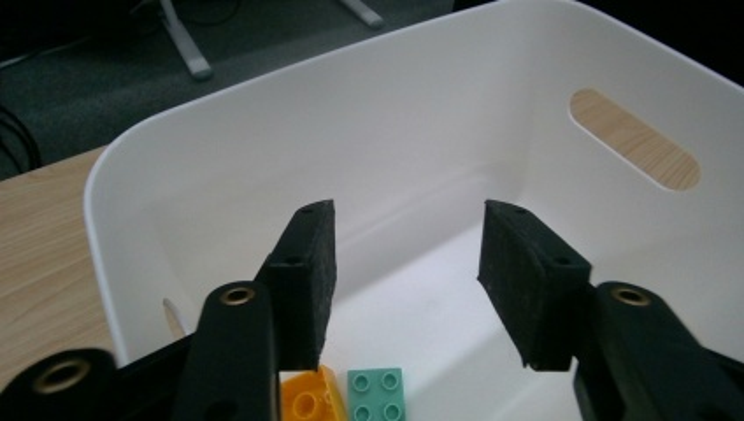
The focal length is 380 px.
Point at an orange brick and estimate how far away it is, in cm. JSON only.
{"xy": [307, 399], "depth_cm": 19.0}
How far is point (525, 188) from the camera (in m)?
0.302
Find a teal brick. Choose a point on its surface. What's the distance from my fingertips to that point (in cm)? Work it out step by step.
Where the fingertips would meet: at (404, 236), depth ~ 11.4 cm
Teal brick: at (376, 393), depth ~ 20.9 cm
Forward = object depth - fingertip depth = 20.9 - 11.4 = 9.5 cm
Right of the fingertips ~ -0.7 cm
Down from the fingertips ~ 9.3 cm
Straight-line distance = sqrt(forward**2 + right**2 + down**2) = sqrt(9.5**2 + (-0.7)**2 + 9.3**2) = 13.3 cm
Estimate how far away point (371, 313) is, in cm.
25.2
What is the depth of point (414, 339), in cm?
24.4
